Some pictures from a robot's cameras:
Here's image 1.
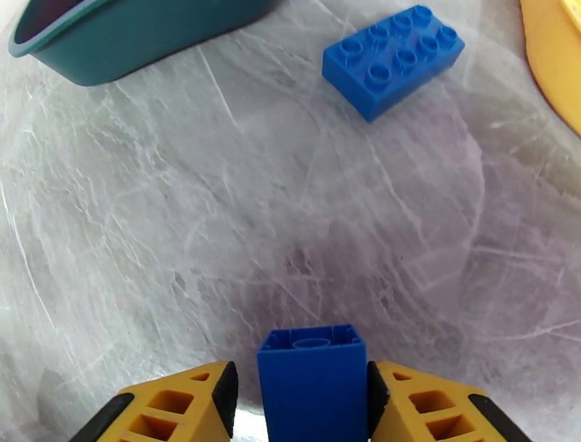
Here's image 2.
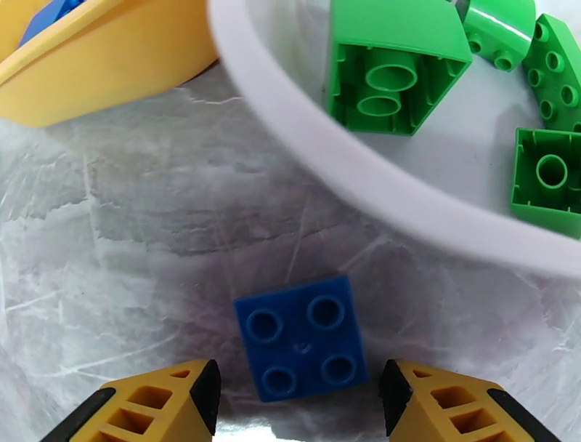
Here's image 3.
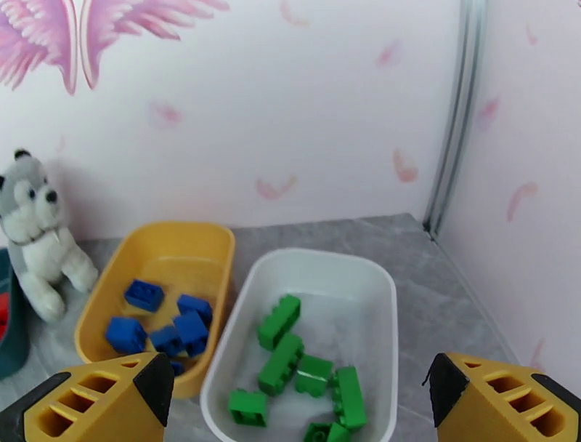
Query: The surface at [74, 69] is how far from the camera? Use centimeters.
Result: 30.5
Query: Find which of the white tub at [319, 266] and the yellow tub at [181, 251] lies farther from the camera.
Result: yellow tub
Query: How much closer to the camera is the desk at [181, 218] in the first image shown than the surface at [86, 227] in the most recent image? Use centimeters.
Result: 33.3
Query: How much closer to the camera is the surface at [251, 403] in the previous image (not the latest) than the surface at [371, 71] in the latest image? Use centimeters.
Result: 30.4
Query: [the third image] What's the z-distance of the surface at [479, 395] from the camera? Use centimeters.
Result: 6.1
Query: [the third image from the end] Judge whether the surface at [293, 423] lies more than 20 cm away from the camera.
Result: No
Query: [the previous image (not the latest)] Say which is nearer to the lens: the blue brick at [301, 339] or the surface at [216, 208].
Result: blue brick at [301, 339]
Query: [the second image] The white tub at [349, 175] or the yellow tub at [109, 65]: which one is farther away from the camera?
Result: yellow tub
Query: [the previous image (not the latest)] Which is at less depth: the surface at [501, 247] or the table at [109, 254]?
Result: surface at [501, 247]
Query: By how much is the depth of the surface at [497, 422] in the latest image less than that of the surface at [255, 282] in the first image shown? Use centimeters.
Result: 6.6
